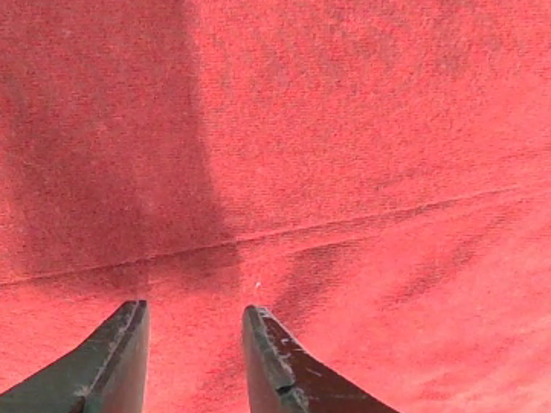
Quick check: how far is the surface at column 499, row 113 from the surface at column 383, row 128 (inches)?
around 1.1 inches
Check if the surface at column 533, row 392 is closer to camera than the surface at column 499, row 113. (yes/no)
no
What is the depth value of the surface at column 428, row 232 (inches)?
around 6.5 inches
Range to the surface at column 383, row 128 (inches)?
around 5.6 inches
What's the depth to the surface at column 478, row 355 (inches)?
around 7.9 inches
Tell me how far into the scene the surface at column 460, row 107 sits, measured from the camera. I need it in inches.
around 5.7 inches
please estimate depth for the surface at column 222, row 279
I need it in inches.
around 6.2 inches
